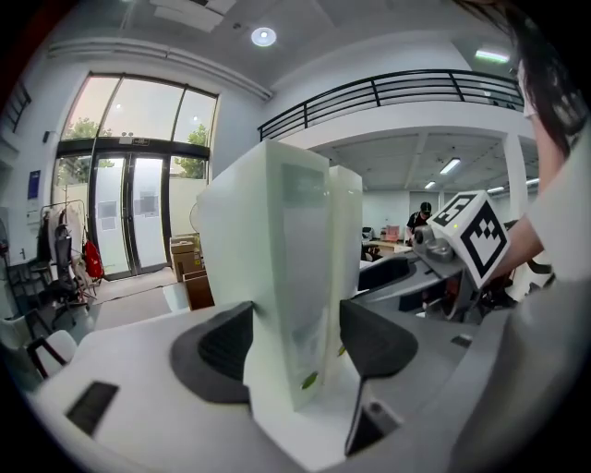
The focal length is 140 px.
From the camera's point of view, which is nearer: the surface at (317, 135) or the surface at (211, 157)? Answer in a sentence.
Answer:
It looks like the surface at (317, 135) is nearer.
Between the surface at (176, 164) and the surface at (240, 124), which is at greater depth? Tell me briefly.
Answer:
the surface at (240, 124)
Assess if the surface at (371, 226) is at a larger distance from the camera than the surface at (338, 151). Yes or no?
Answer:
Yes.
